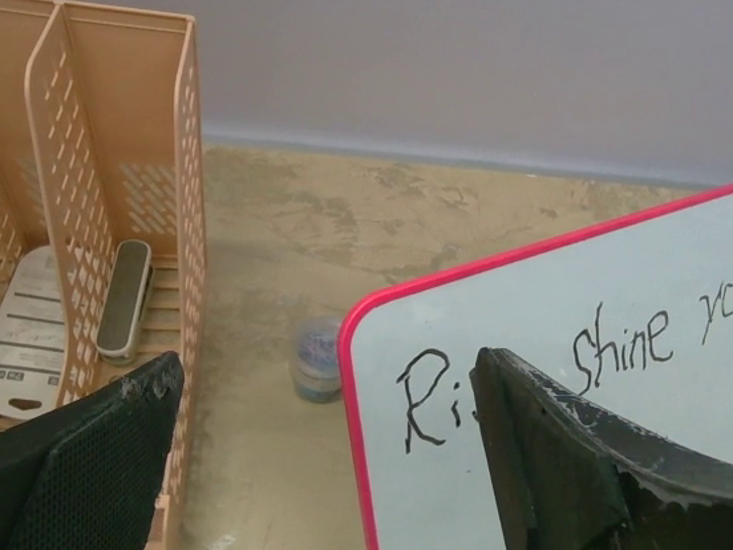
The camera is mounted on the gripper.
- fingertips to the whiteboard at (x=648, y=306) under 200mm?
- no
